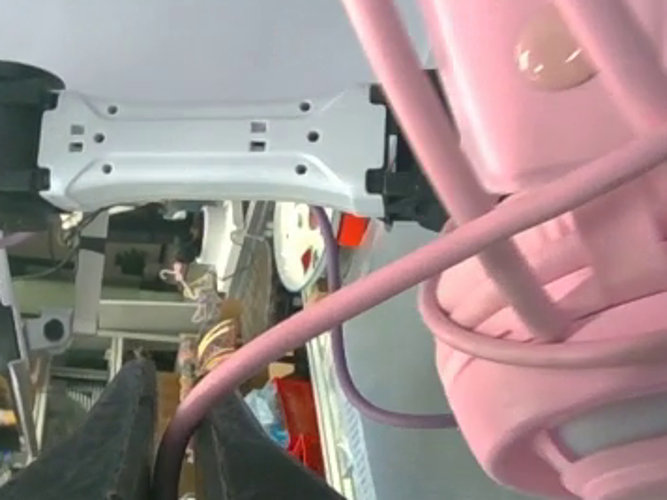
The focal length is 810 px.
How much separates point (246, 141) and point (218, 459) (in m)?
0.36

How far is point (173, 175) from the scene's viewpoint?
0.44 meters

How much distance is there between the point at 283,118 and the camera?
1.452 ft

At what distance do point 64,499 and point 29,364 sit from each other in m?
0.67

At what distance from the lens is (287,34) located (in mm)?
750

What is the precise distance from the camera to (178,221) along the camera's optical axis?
4.831 feet

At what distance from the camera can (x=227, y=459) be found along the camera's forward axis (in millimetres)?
94

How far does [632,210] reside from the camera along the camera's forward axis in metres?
0.15

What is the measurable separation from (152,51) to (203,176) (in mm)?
341

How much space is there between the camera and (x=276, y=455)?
9.7 centimetres

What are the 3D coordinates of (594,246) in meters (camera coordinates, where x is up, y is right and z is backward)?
(0.000, 0.044, -0.151)

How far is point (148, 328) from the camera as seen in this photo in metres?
4.14

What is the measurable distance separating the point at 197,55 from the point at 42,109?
315mm

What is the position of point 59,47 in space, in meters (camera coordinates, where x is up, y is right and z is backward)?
(0.184, -0.248, -0.711)

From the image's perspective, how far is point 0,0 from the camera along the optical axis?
2.189 feet

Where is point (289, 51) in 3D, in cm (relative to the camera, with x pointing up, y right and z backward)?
(18.4, -4.4, -76.4)

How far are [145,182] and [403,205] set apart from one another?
0.14 m

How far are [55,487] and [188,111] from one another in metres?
0.38
